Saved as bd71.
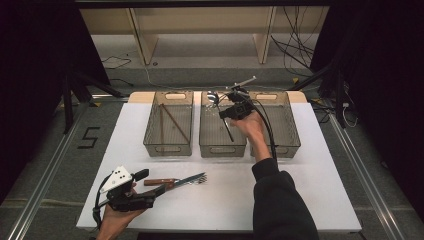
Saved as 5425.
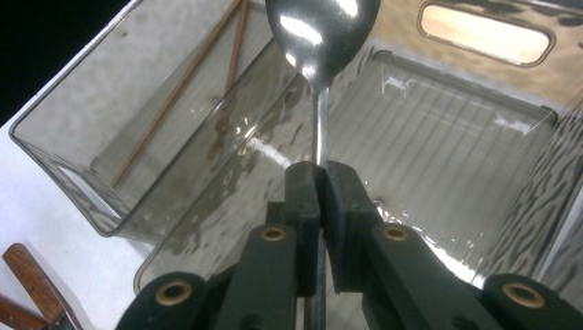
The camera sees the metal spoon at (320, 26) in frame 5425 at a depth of 3.5 in.
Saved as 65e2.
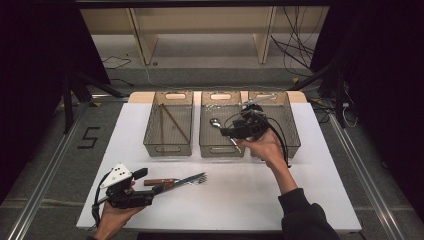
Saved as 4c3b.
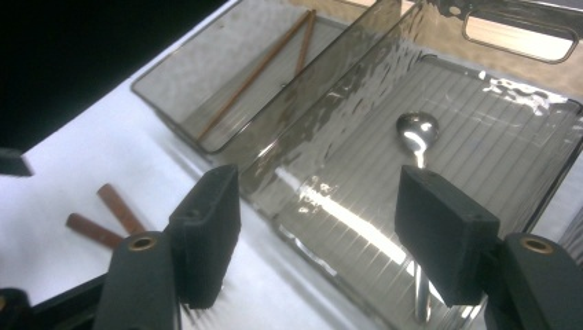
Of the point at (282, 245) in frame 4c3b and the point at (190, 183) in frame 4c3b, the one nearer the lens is the point at (282, 245) in frame 4c3b.
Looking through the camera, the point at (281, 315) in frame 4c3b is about 9.0 in away.
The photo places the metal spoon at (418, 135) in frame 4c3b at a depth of 10.7 in.
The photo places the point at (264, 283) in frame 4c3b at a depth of 9.6 in.
